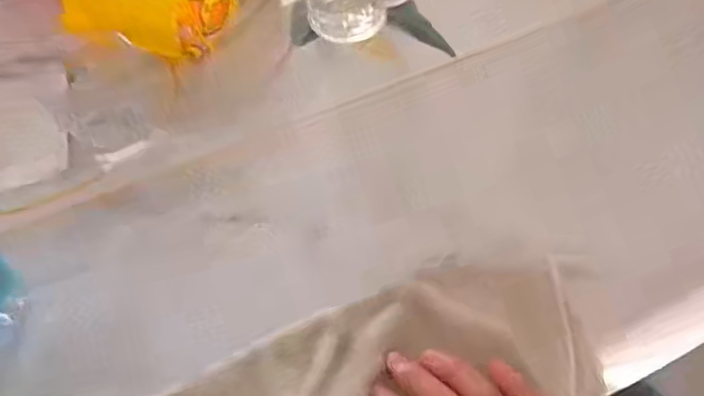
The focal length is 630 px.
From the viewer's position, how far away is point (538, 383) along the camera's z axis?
366mm

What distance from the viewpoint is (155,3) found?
0.518 metres

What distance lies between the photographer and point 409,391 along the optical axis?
1.182ft

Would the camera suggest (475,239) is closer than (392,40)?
Yes

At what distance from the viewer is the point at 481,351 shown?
37.4 cm

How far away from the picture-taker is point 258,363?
397mm

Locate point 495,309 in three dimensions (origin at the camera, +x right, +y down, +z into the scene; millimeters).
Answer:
(90, 70, 386)

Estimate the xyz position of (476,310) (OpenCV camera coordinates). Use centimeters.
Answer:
(7.9, 7.0, 38.7)

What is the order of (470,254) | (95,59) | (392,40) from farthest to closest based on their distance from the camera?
1. (392,40)
2. (95,59)
3. (470,254)

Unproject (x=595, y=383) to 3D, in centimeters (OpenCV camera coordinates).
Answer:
(15.0, 11.4, 37.4)

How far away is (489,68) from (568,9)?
4.60 inches

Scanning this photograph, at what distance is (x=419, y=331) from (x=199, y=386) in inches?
5.28

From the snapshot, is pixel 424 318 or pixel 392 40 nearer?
pixel 424 318

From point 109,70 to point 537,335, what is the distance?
1.216ft

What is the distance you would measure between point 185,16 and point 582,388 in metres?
0.410

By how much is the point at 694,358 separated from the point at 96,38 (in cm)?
114.2

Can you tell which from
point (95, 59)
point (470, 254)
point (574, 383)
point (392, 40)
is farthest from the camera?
point (392, 40)

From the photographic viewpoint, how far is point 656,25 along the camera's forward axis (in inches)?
20.59

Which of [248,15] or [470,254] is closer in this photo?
[470,254]

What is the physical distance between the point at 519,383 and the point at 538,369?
0.017m

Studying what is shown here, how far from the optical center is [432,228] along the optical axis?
17.62 inches

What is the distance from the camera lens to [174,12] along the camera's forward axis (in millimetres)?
523

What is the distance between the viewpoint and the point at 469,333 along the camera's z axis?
38.0 cm
